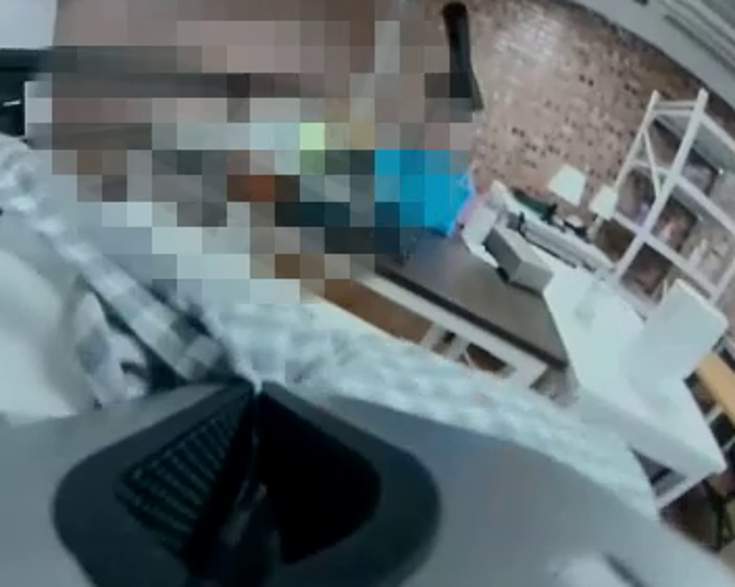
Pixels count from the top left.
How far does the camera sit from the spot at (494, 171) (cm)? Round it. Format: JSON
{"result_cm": 250}
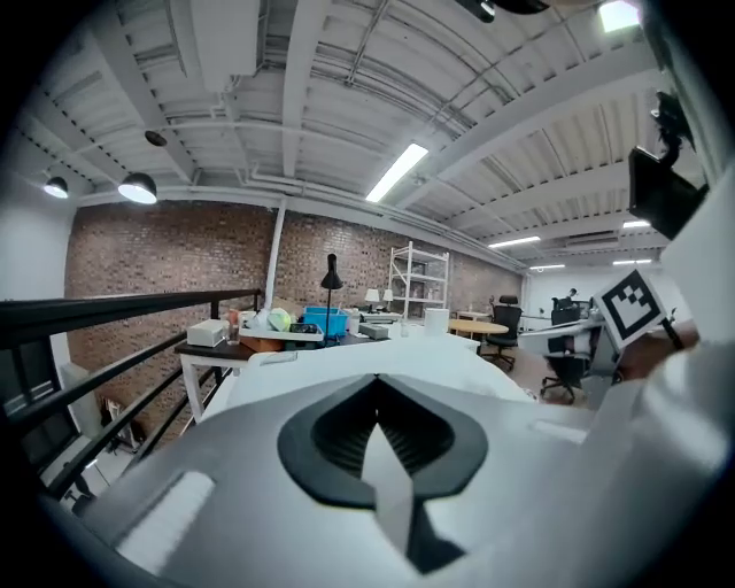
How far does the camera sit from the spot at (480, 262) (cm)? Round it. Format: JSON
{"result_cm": 458}
